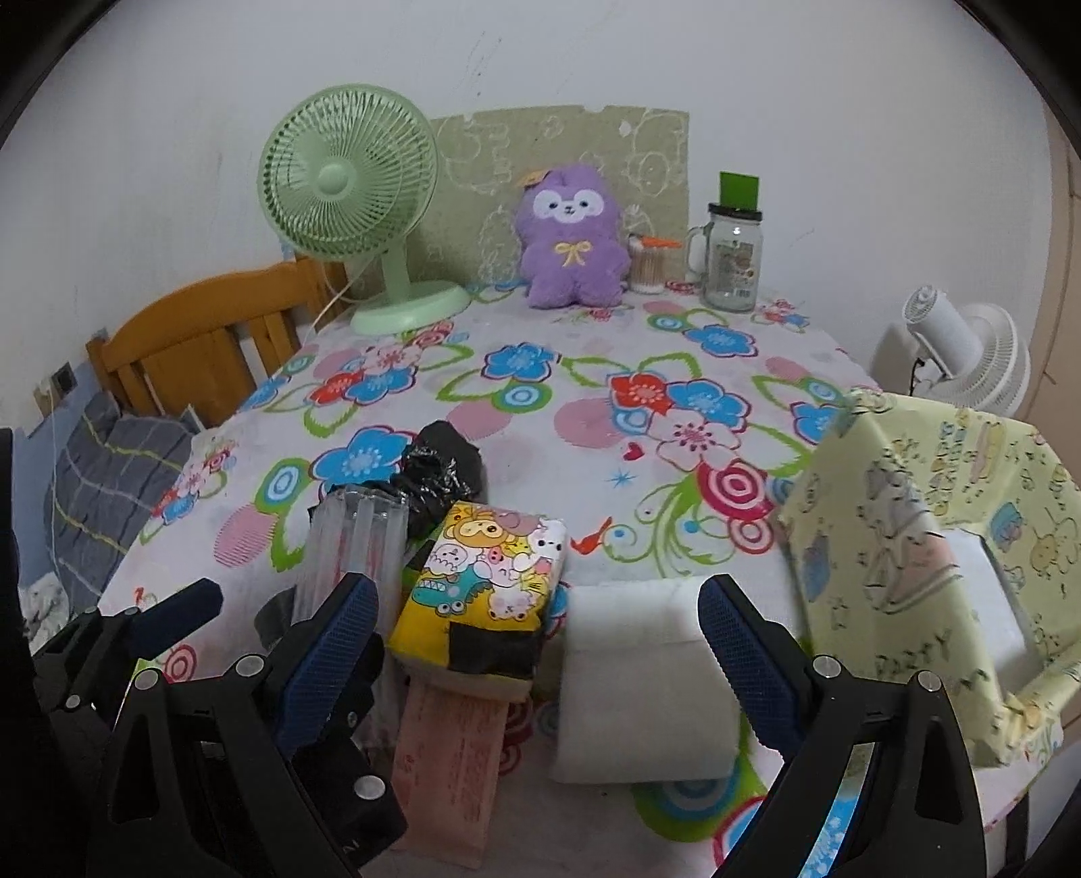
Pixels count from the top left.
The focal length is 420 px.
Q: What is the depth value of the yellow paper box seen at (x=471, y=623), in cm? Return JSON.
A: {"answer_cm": 14.1}
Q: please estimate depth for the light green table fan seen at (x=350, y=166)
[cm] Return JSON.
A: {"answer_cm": 32.0}
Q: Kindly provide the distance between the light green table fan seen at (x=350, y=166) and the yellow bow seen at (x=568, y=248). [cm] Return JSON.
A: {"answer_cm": 28.0}
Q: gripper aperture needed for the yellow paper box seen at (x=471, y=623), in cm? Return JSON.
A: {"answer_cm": 5.0}
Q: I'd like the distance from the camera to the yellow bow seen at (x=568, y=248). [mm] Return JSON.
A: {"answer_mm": 470}
